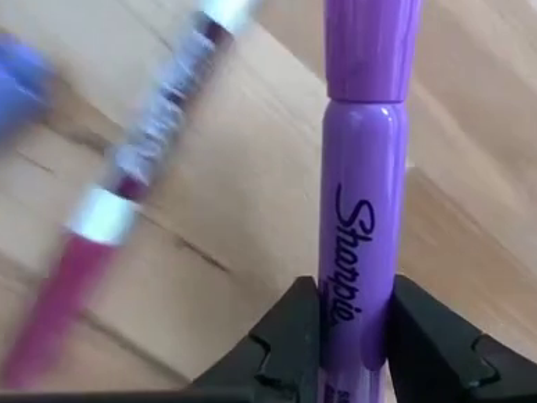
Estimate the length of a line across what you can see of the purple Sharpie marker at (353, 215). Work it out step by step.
Real span: about 1.5 cm
Endpoints: (320, 215), (399, 217)
Apparent span = sqrt((399 - 320)^2 + (217 - 215)^2) = 79 px
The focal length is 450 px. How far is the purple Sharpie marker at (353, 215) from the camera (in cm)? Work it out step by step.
Depth = focal length * real span / apparent span = 450 * 1.5 / 79 = 8.5 cm
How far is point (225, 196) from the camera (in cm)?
11.9
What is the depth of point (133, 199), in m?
0.11
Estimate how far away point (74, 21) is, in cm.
11.3
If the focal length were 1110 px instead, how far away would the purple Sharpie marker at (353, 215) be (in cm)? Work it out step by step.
Depth = focal length * real span / apparent span = 1110 * 1.5 / 79 = 21.1 cm
